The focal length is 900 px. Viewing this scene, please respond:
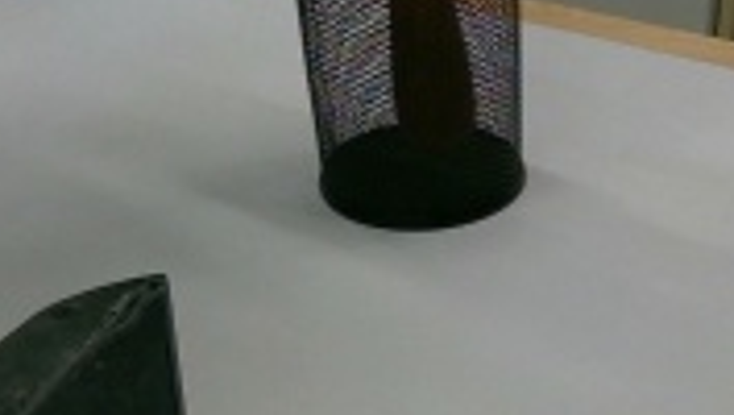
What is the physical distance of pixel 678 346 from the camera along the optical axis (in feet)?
0.866

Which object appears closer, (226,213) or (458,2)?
(458,2)

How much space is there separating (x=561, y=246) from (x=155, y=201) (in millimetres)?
163

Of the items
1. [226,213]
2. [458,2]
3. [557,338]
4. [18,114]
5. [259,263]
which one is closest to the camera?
[557,338]

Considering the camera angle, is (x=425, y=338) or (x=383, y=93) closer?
(x=425, y=338)

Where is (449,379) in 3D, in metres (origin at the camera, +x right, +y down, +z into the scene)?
(0.025, 0.050, 0.262)

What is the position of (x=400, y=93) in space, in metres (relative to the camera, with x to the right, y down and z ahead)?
(0.012, -0.039, 0.313)

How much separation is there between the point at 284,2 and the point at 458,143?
0.300 m

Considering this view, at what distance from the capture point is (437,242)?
1.074ft

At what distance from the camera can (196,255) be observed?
335 mm

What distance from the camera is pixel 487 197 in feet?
1.110

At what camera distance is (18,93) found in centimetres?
48.4

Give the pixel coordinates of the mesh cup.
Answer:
[412,68]

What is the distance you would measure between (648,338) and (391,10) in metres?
0.133

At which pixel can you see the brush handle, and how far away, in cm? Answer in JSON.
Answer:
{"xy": [416, 6], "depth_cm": 29.7}

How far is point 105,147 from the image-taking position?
1.384 feet

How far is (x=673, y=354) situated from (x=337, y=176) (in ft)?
0.471

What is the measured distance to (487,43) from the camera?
31.3cm

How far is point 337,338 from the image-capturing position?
28.5 cm
